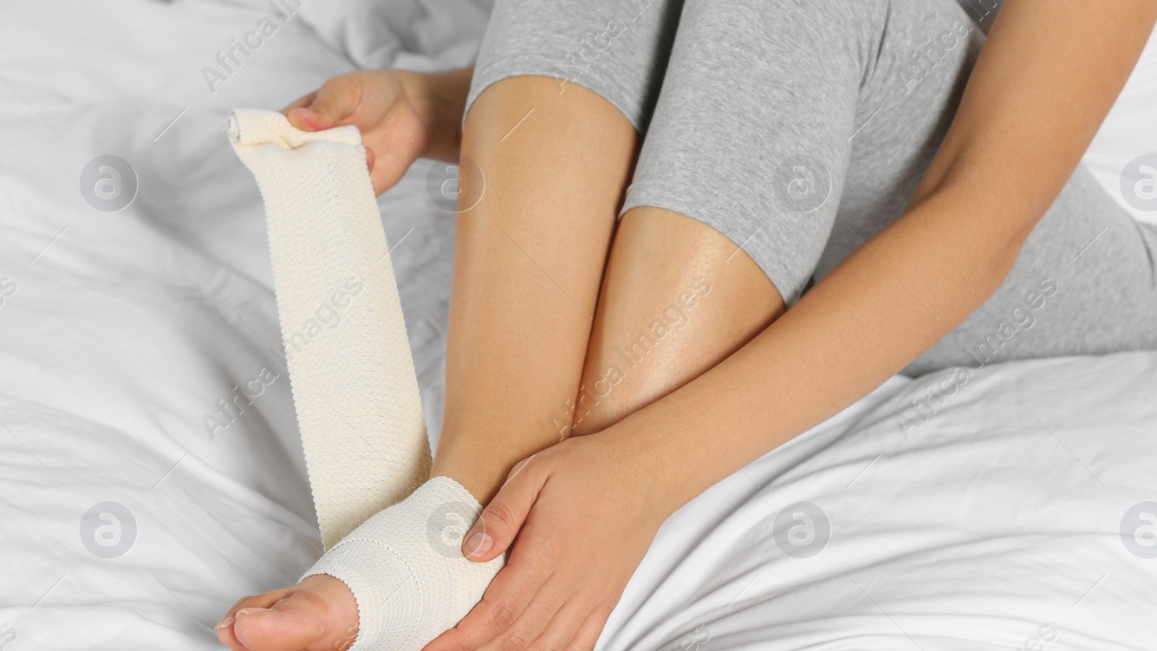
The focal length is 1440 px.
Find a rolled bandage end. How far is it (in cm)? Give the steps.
Position in the image: (280, 131)
Opposite edges: (224, 124), (359, 139)
Size in pixels = sqrt((359 - 224)^2 + (139 - 124)^2) = 136 px
True size ≈ 7.8 cm
Depth = focal length * true size / size in pixels = 1440 * 7.8 / 136 = 82.6 cm
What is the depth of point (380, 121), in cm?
91.6
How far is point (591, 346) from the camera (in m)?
0.773
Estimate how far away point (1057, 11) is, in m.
0.839
